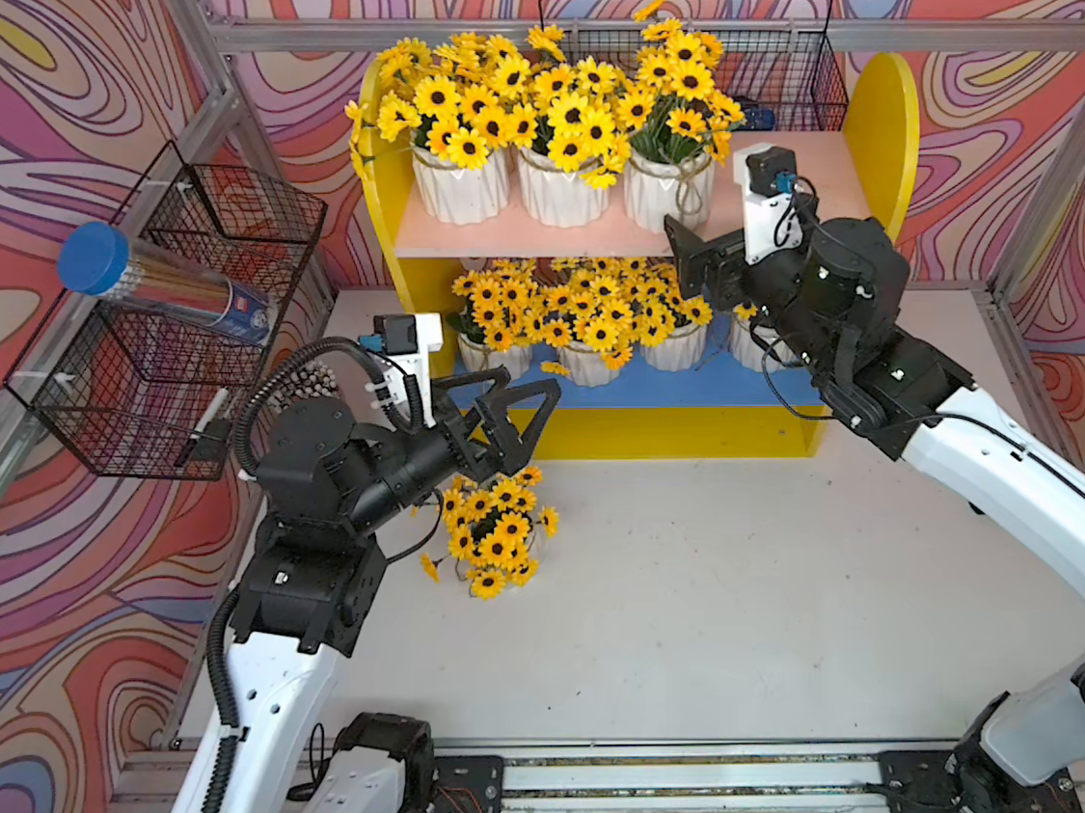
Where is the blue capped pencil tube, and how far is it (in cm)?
(162, 284), 67.4 cm
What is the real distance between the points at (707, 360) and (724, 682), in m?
0.391
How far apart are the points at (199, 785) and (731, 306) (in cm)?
50.0
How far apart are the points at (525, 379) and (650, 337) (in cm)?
18.5
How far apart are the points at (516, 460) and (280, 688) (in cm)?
21.4
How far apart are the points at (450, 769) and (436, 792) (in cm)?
2.7
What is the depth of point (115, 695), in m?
0.757
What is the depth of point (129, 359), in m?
0.730
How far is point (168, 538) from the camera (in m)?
0.836
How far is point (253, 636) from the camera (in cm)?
46.3
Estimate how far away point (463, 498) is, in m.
0.801
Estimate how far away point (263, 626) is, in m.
0.467
